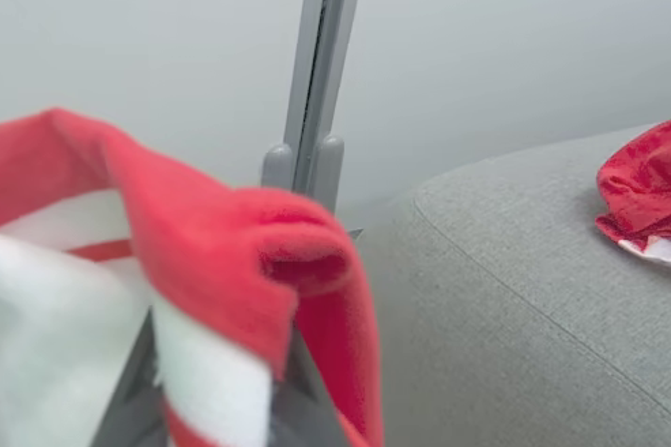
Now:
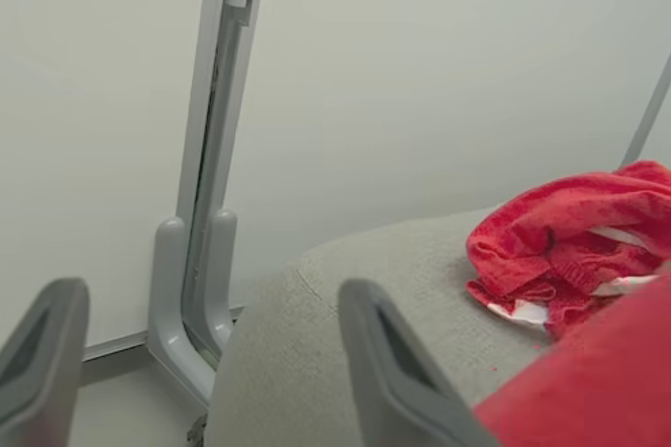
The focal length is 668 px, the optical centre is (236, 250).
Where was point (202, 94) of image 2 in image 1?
[311, 18]
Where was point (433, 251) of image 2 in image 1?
[559, 183]
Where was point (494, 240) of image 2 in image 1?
[628, 174]
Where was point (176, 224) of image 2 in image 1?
[283, 151]
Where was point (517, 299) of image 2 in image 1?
[651, 235]
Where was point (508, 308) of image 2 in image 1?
[640, 245]
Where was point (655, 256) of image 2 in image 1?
out of view
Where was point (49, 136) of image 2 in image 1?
[162, 68]
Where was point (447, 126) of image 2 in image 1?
[569, 39]
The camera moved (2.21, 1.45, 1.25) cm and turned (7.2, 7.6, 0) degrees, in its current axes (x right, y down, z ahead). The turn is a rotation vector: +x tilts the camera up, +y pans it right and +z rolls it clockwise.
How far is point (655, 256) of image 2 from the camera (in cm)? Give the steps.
Match in image 1: out of view, so can't triangulate
Depth ≈ 42.1 cm
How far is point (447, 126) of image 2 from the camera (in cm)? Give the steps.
Match in image 1: (569, 39)
Lens distortion: small
Corrected for the turn = (569, 39) rotated by (-7.2, -7.6, 0) degrees = (457, 137)
Disparity in y = 137 − 126 = 11 px
Pixels from centre = 137 − 250 = -113 px
Depth = (focal length × move down − pixels from centre × move ahead) ÷ disparity = (668 × 1.45 − (-113) × 1.25) ÷ 11 = (968.6 − (-141.25)) ÷ 11 = 1109.85 ÷ 11 = 100.9 cm
